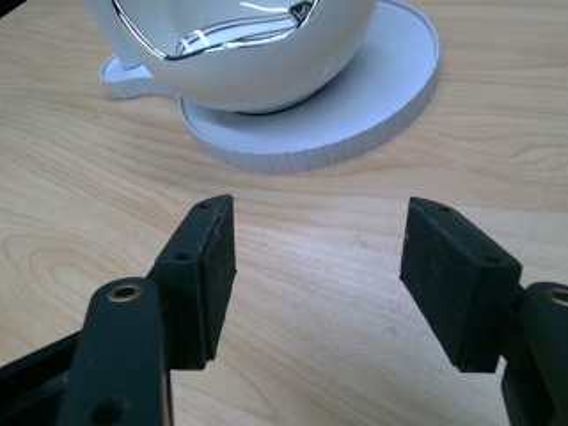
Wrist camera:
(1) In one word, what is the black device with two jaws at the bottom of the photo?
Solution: Gripper
(2) Estimate the camera's range to the surface at column 169, row 134. A rough figure will do.
Solution: roughly 260 millimetres
(3) Give the depth of the bowl at column 268, row 54 relative to the camera. A rough figure will do.
Solution: roughly 167 millimetres
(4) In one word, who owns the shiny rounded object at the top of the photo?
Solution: Unknown
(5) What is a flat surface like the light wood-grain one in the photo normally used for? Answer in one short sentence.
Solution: It is used for putting things on.
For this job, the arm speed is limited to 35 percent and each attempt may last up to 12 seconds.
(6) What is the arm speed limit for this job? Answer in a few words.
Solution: 35 percent
